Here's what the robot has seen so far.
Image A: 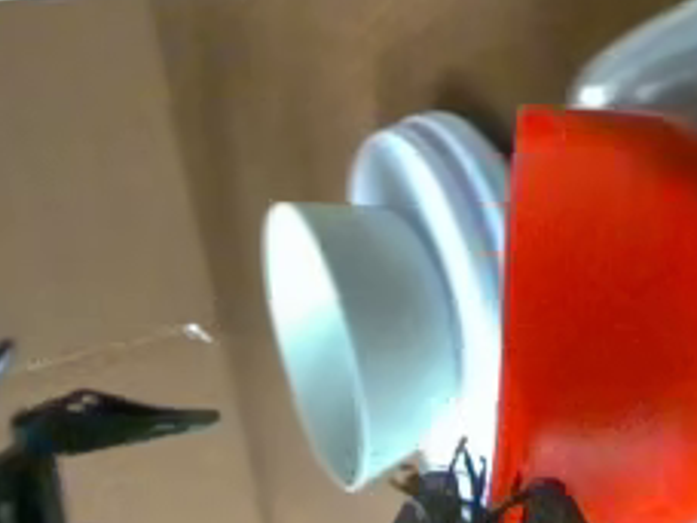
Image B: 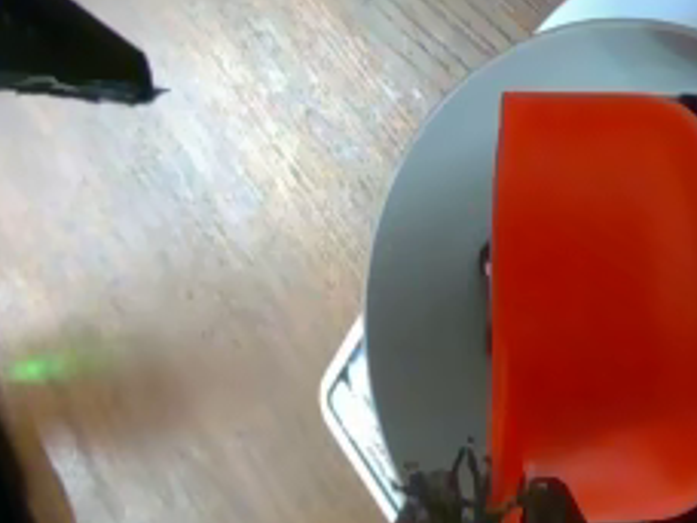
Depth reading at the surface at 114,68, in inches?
8.4
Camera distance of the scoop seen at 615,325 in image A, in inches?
4.4
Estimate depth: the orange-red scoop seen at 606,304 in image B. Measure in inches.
4.6
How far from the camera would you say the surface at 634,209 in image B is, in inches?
4.6
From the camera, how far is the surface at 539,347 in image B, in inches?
4.6
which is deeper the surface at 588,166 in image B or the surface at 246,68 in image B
surface at 246,68 in image B
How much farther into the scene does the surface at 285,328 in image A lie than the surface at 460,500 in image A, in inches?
15.3
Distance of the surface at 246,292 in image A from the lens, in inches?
40.5
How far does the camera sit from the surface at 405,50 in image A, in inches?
19.1
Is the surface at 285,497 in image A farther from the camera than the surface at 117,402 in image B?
yep
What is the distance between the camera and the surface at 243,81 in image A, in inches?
33.1
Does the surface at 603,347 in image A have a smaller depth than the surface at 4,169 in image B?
yep
